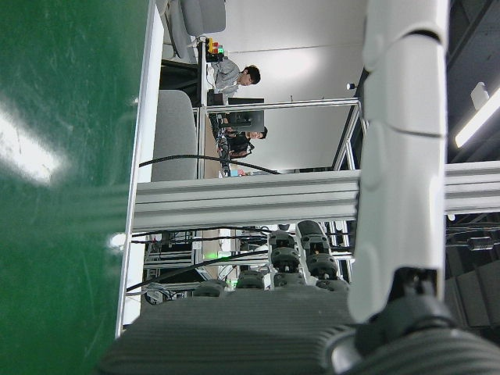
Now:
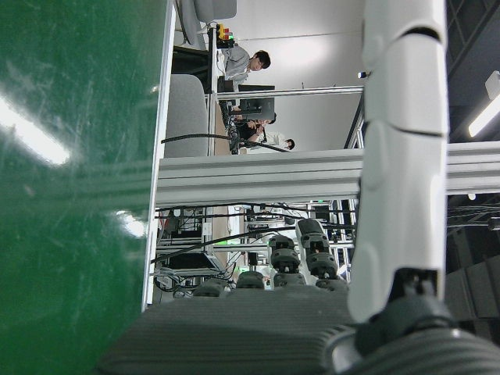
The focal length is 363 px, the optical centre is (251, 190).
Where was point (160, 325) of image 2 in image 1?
on the gripper
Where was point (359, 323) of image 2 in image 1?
on the gripper
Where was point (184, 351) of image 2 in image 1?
on the gripper
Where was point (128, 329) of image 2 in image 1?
on the gripper
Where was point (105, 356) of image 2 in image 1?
on the gripper
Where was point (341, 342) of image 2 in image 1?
on the gripper
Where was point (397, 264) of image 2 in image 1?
on the gripper
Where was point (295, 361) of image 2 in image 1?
on the gripper
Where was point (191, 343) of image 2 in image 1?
on the gripper
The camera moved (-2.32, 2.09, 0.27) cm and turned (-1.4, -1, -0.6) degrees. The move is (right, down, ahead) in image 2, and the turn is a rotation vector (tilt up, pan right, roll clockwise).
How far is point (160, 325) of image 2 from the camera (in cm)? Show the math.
Same point in image 1: it moves with the camera, so can't triangulate
Depth ≈ 7.8 cm
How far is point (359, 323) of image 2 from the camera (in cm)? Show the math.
Same point in image 1: it moves with the camera, so can't triangulate
Depth ≈ 6.7 cm
